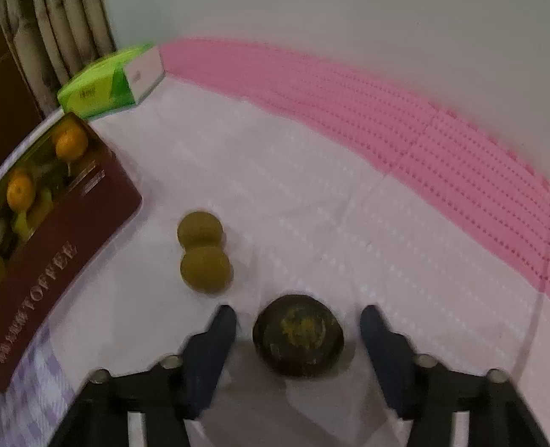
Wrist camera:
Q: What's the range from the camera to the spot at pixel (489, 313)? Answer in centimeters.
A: I'd estimate 10.4 centimeters.
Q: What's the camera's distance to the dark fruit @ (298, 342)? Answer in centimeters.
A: Depth: 9.3 centimeters.
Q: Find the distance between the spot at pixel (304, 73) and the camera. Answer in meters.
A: Estimated at 0.264 meters.
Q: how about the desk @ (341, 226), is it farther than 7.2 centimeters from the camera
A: Yes.
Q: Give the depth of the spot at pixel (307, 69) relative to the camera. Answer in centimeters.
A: 27.1 centimeters.
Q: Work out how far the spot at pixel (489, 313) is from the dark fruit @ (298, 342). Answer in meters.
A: It comes to 0.113 meters.
